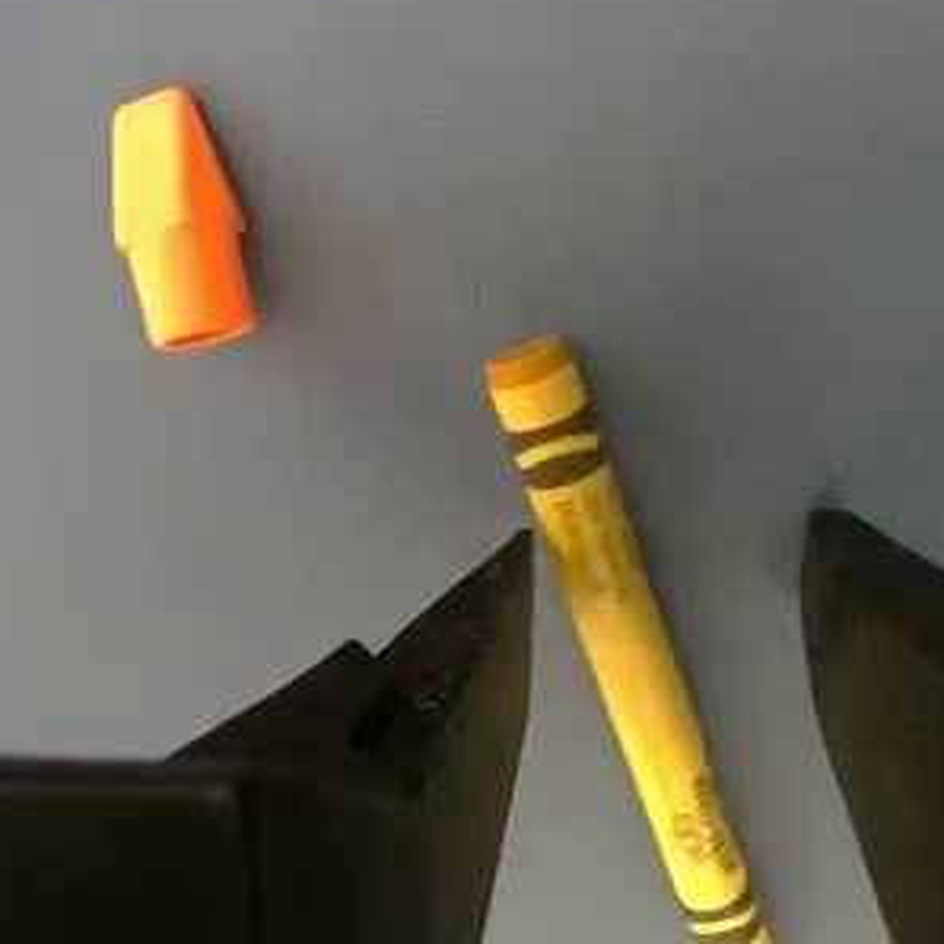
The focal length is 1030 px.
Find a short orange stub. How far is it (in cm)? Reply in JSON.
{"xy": [176, 201], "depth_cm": 9.6}
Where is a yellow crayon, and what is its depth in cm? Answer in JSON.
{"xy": [535, 376], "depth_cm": 10.0}
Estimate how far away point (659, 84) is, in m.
0.090
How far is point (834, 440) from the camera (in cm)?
9.9
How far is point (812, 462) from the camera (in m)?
0.100
